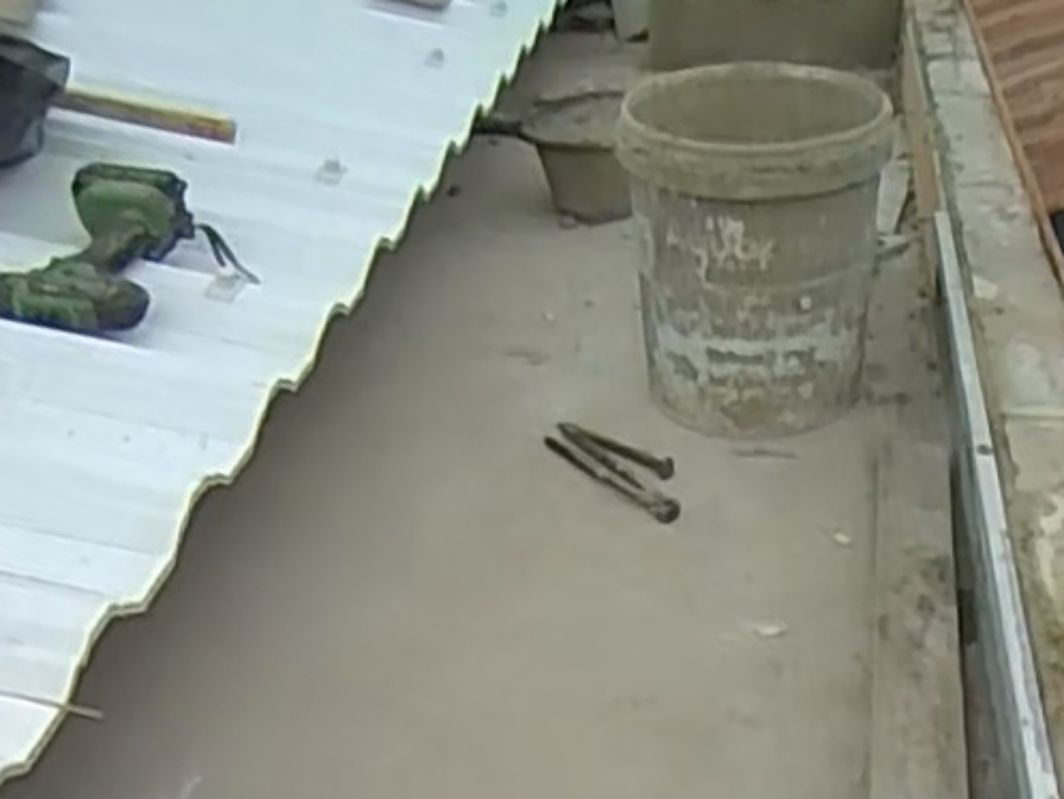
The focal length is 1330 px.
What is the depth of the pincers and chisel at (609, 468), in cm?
152.6
